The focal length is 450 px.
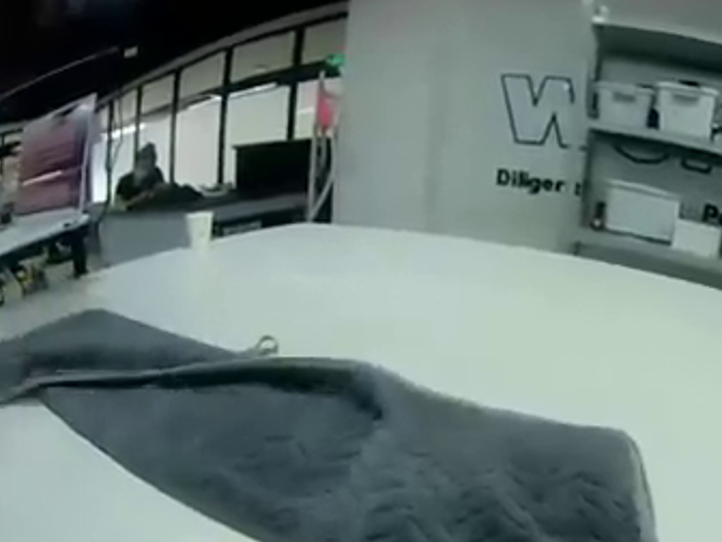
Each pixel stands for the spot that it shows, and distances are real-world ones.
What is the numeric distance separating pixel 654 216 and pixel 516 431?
2.229 meters

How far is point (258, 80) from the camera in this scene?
4448 mm

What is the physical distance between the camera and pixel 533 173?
2673 mm

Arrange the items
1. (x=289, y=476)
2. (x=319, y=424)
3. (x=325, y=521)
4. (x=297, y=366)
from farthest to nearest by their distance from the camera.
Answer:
(x=297, y=366) → (x=319, y=424) → (x=289, y=476) → (x=325, y=521)

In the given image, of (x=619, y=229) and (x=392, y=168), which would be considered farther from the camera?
(x=392, y=168)

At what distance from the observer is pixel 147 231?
2601 mm

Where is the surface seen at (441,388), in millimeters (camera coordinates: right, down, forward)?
(69, 101, 380)

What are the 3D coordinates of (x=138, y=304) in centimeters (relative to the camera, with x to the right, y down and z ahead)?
(-35.2, 3.3, 65.7)

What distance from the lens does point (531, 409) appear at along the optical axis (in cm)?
33.8

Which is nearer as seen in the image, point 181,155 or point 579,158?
point 579,158

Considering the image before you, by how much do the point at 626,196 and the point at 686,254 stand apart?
0.431m

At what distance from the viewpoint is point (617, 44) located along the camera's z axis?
2025 mm

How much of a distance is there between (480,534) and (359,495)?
0.237 ft

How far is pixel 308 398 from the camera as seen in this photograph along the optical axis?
0.335m

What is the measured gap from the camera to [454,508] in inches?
8.39

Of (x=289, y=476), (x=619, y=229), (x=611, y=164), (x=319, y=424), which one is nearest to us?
(x=289, y=476)

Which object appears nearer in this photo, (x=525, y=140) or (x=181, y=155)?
(x=525, y=140)

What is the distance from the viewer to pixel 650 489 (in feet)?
0.745

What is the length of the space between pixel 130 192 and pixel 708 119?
3.727 metres

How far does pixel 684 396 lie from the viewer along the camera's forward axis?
0.350m

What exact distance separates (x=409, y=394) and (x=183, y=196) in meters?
3.007

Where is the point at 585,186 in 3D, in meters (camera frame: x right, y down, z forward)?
(1.295, -0.562, 2.466)

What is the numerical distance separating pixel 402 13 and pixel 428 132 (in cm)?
94.0
